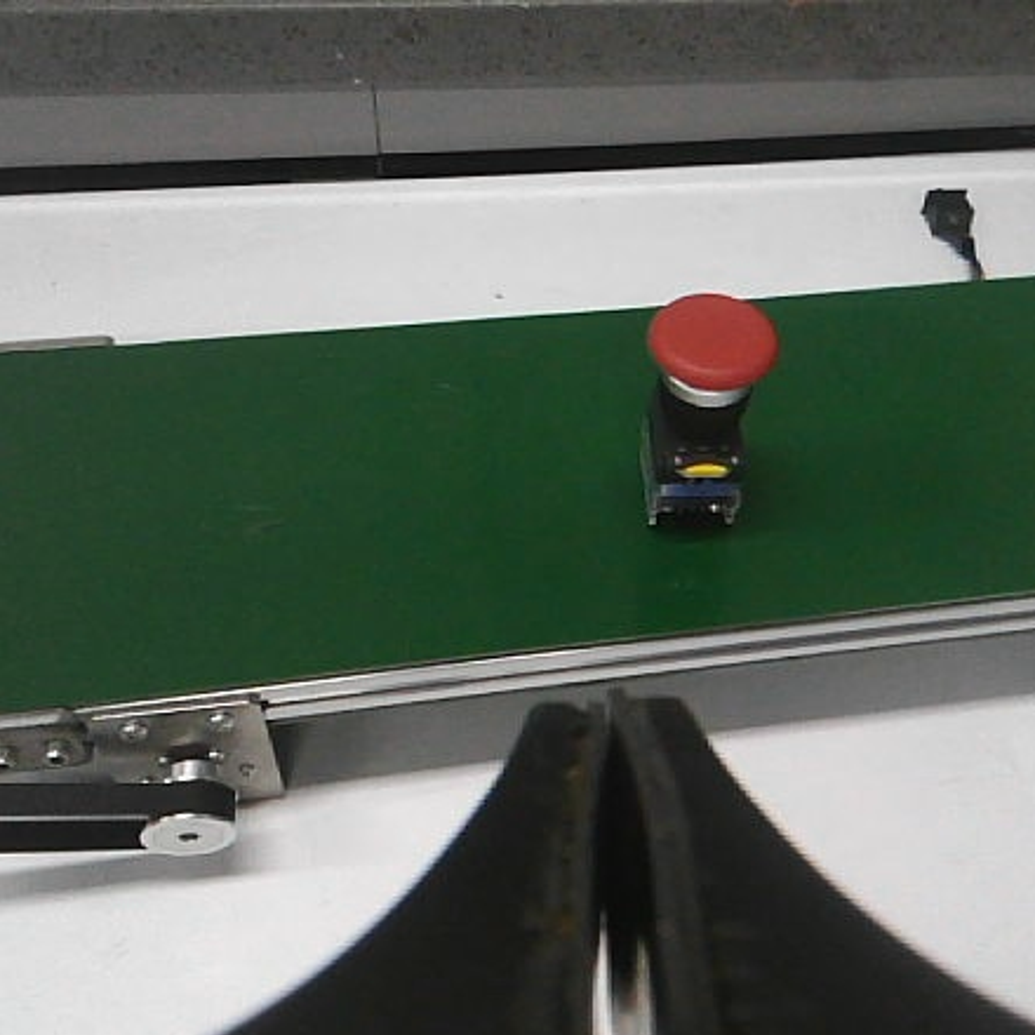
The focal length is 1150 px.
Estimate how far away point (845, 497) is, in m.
0.399
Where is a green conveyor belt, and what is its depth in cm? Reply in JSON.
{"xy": [121, 523], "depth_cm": 37.5}
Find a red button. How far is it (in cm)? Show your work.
Position in the image: (711, 342)
Edge pixels: (648, 342), (777, 342)
Span in the image = 777 - 648 = 129 px
Physical span: about 3.7 cm
Depth = focal length * physical span / span in the image = 1150 * 3.7 / 129 = 33.0 cm
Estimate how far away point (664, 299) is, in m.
0.556
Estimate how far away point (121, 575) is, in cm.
36.3
